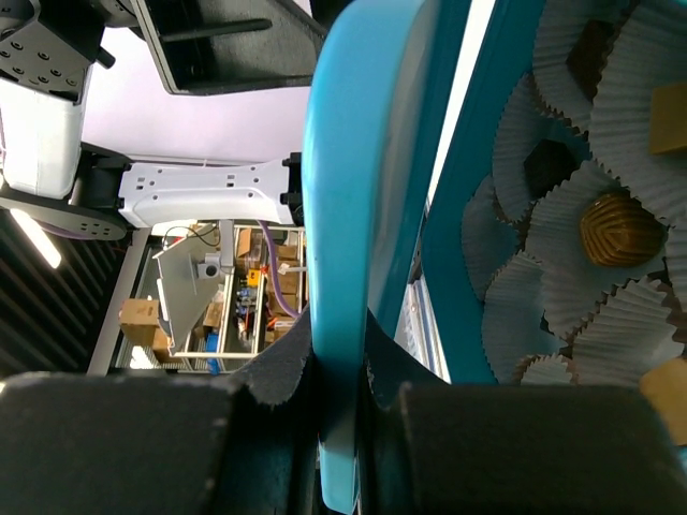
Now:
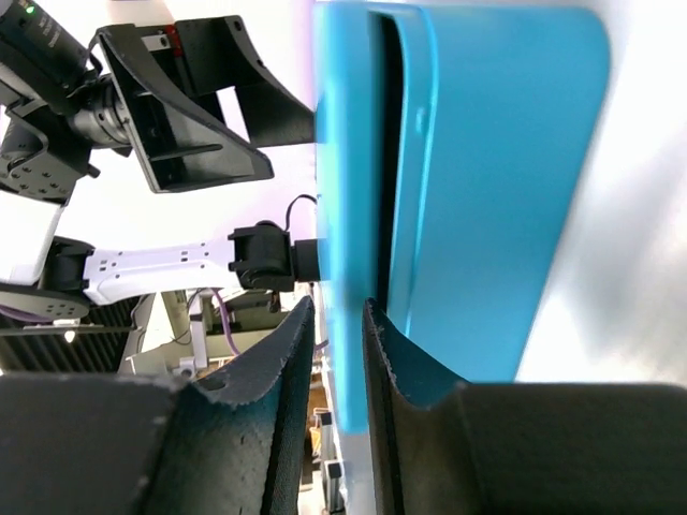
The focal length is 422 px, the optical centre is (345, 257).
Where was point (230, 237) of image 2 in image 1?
[285, 163]
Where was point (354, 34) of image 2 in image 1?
out of view
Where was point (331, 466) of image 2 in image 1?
hidden
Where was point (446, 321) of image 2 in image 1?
out of view
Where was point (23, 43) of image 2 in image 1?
out of view
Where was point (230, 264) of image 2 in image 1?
[282, 195]
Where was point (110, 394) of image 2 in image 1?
on the gripper
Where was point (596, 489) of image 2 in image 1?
on the gripper
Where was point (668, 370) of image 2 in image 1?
out of view
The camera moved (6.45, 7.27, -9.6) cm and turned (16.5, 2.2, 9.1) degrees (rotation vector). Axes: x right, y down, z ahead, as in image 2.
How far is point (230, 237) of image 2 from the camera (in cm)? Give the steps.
Same point in image 1: (285, 163)
Lens distortion: small
With the camera's turn undone = (285, 163) rotated by (-16.5, -2.2, -9.1) degrees = (265, 297)
Parallax in y = 297 - 237 = 60 px
Pixels from centre = 297 - 257 = 40 px
Depth = (focal length * move down - pixels from centre * move ahead) / parallax = (422 * 7.27 - 40 * (-9.6)) / 60 = (3067.94 - (-384)) / 60 = 3451.94 / 60 = 57.5 cm
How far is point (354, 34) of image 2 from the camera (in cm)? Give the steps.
Same point in image 1: out of view, so can't triangulate
Estimated depth ~ 12.0 cm
